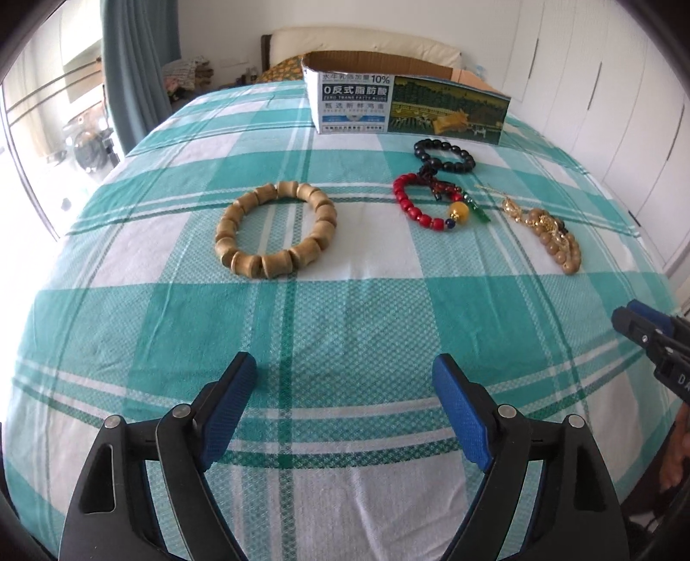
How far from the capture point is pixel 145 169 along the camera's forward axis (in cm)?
24.2

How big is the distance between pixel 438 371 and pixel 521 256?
0.132m

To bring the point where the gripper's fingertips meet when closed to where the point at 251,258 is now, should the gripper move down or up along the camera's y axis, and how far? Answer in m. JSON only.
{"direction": "up", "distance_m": 0.050}

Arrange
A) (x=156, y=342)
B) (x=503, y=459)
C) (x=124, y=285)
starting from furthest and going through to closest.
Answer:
(x=124, y=285)
(x=156, y=342)
(x=503, y=459)

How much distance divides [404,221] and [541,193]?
0.215 meters

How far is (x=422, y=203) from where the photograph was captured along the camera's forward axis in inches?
7.97

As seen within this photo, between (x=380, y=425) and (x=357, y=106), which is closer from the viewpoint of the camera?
(x=380, y=425)

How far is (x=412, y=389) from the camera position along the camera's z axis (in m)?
0.115

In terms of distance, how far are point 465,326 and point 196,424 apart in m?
0.136

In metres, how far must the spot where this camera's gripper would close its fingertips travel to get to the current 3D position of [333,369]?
0.012

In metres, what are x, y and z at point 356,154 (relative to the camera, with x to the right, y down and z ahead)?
(0.014, -0.135, 0.250)

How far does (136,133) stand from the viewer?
1039 mm

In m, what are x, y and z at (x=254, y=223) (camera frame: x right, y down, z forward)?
(-0.063, -0.044, 0.180)

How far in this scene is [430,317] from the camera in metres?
0.140

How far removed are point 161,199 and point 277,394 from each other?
21.2cm

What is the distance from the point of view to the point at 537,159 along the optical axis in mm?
317

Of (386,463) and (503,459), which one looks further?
(386,463)

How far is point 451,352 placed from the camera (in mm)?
127

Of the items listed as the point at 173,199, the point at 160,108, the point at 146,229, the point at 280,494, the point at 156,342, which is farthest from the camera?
the point at 160,108

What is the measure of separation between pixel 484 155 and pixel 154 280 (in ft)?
1.253

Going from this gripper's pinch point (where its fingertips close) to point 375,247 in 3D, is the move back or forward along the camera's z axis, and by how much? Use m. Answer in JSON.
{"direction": "forward", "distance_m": 0.039}

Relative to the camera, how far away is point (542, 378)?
0.381 ft

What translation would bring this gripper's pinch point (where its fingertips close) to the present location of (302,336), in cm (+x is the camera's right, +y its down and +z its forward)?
(-2.0, -1.0, -0.1)

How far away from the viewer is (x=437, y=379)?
0.108 m

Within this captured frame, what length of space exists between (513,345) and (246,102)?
1.770 feet

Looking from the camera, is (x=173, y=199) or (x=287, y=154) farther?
(x=287, y=154)

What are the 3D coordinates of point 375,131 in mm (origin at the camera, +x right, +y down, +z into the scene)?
(41, -191, 290)
